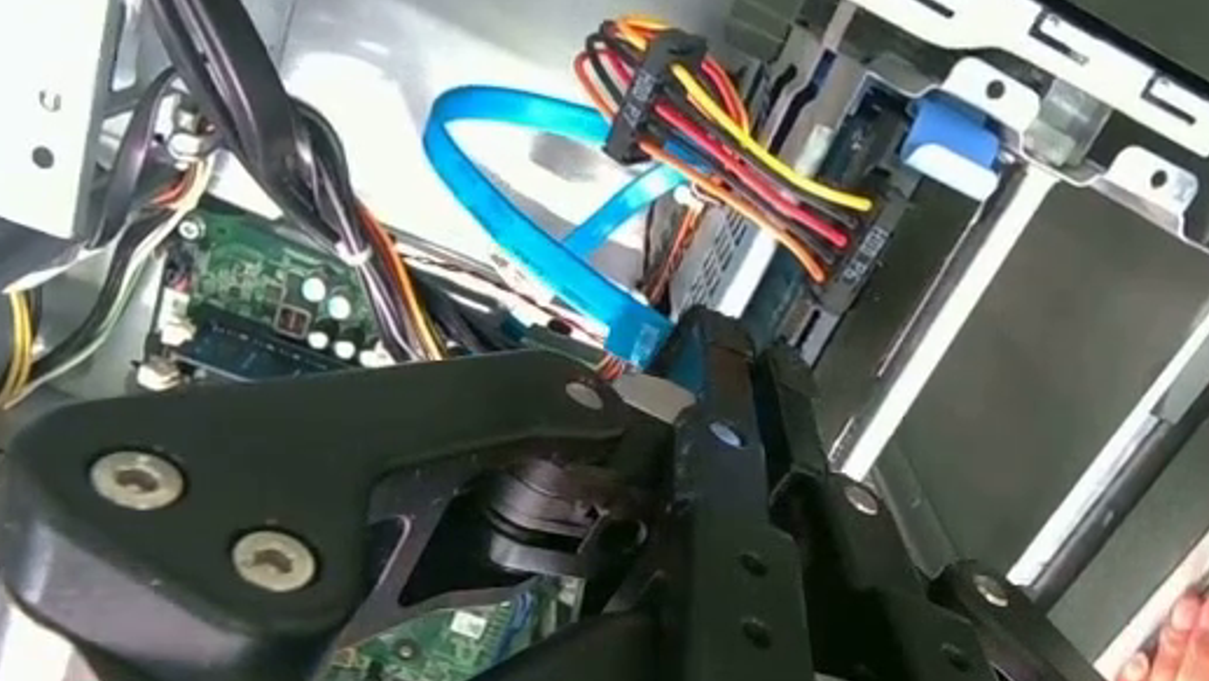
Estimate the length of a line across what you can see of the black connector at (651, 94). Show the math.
Actual size ~ 2.5 cm
Opposite edges: (615, 157), (687, 34)
Size in pixels = sqrt((687 - 615)**2 + (157 - 34)**2) = 143 px
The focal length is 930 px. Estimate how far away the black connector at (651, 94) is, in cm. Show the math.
Depth = focal length * actual size / size in pixels = 930 * 2.5 / 143 = 16.3 cm
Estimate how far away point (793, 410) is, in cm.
14.2
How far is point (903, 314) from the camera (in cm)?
18.2
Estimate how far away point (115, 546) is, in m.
0.063
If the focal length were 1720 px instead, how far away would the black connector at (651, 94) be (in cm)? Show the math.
Depth = focal length * actual size / size in pixels = 1720 * 2.5 / 143 = 30.1 cm
